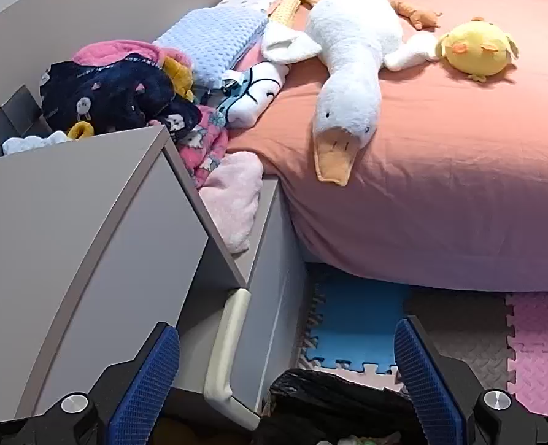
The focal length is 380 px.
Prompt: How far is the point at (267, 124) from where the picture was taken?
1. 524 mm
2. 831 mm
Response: 2

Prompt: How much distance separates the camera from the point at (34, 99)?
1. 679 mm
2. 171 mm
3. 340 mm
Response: 1

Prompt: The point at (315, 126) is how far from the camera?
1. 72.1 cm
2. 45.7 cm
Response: 1

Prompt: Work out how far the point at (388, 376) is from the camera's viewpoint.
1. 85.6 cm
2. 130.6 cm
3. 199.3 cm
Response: 1

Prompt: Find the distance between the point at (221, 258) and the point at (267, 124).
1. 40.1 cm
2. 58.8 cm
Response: 1

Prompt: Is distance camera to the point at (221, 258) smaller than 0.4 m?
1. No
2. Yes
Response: 1

